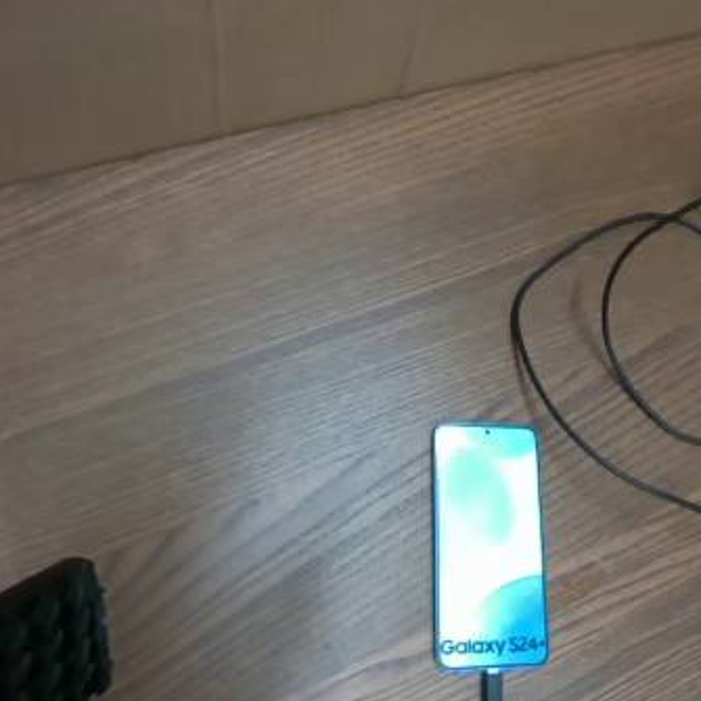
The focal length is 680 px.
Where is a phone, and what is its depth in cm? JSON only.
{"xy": [490, 612], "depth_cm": 44.4}
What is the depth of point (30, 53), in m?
0.367
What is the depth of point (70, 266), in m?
0.449
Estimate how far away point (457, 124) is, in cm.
55.6
